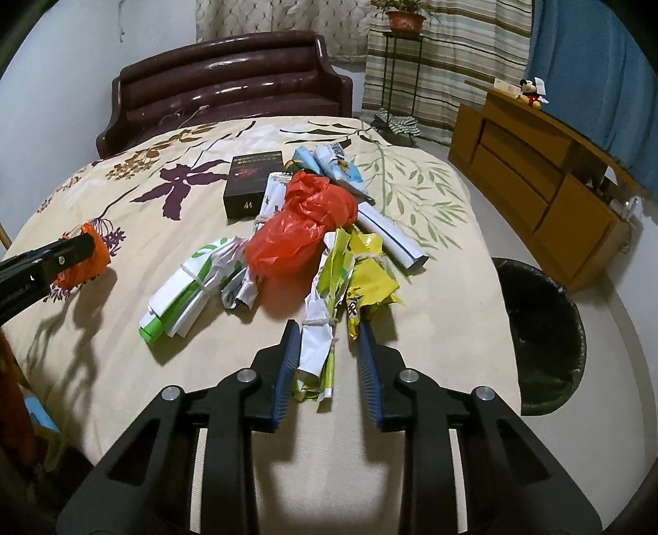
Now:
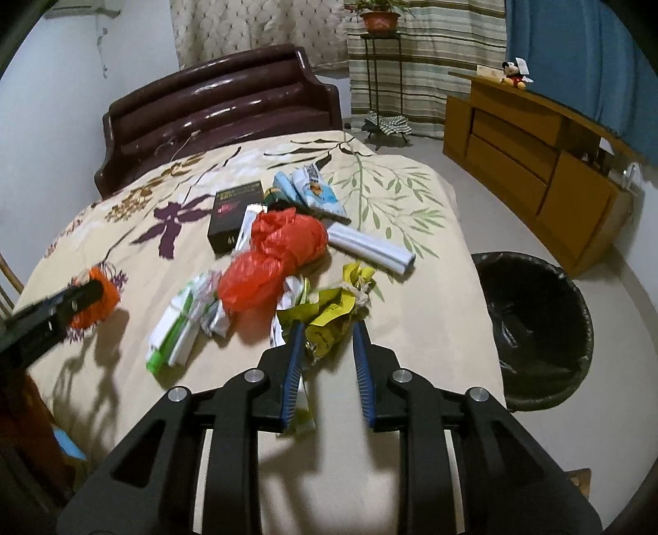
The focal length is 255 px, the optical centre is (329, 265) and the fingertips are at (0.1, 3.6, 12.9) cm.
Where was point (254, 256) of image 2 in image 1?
[293, 216]
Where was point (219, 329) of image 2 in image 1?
[246, 298]
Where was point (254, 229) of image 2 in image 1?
[291, 190]
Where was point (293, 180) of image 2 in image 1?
[316, 155]
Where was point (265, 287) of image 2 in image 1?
[306, 250]
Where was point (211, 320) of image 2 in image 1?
[236, 288]
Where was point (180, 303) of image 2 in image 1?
[196, 267]
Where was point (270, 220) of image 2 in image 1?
[308, 182]
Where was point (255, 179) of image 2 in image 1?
[275, 149]
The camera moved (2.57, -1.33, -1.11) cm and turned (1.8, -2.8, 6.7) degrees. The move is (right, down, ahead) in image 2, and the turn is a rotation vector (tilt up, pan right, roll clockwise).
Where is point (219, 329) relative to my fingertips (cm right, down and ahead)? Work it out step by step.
Match in image 1: (246, 298)
Lens distortion: too large to triangulate
Depth by eye ≈ 15.3 cm
Right of the camera ≈ -7.2 cm
Down from the camera ≈ 4.2 cm
From the fingertips = (right, down, depth) - fingertips = (-7.2, 4.2, 15.3) - (0.1, 3.6, 12.9) = (-7.3, 0.6, 2.4) cm
Between the fingers? no
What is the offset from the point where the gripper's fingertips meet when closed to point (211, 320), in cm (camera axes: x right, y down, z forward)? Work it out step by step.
Match in image 1: (236, 288)
Lens distortion: too large to triangulate
Depth by eye ≈ 15.8 cm
Right of the camera ≈ -8.0 cm
Down from the camera ≈ 3.7 cm
From the fingertips = (right, down, depth) - fingertips = (-8.0, 3.7, 15.8) - (0.1, 3.6, 12.9) = (-8.1, 0.1, 2.9) cm
Between the fingers? no
